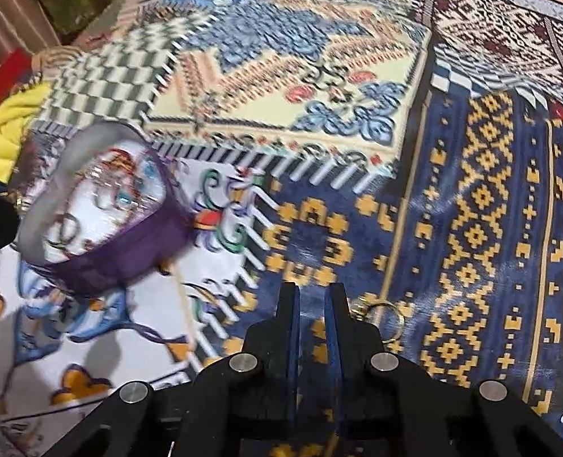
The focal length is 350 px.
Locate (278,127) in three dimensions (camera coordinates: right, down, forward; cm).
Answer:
(-0.2, -5.2, 17.4)

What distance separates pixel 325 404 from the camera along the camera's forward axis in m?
0.129

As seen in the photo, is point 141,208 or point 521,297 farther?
point 141,208

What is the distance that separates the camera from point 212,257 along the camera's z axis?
0.577 ft

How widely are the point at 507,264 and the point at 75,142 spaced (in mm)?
248

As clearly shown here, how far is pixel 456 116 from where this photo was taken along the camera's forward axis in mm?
148

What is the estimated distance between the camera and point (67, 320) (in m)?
0.163

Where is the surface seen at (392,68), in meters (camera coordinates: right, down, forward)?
(0.066, -0.096, 0.187)

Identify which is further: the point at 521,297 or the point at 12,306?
the point at 12,306

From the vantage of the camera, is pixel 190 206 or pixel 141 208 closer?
pixel 141 208

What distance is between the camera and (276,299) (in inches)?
6.29

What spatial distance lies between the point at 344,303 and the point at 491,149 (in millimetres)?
106

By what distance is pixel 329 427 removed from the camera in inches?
4.91

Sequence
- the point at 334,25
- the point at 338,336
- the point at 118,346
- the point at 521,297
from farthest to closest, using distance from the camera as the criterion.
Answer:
the point at 334,25 > the point at 118,346 > the point at 521,297 > the point at 338,336

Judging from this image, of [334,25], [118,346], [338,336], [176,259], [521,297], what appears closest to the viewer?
[338,336]

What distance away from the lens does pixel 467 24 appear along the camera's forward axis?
1.114ft

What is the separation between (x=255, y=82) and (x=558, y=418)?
0.221m

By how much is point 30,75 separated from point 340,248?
43.08 inches

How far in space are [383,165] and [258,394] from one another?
0.116 metres

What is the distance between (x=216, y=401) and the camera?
0.067 metres

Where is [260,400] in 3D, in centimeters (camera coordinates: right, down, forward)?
(-0.5, 3.8, 7.1)

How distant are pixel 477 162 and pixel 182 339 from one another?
159mm

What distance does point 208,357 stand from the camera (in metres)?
0.144
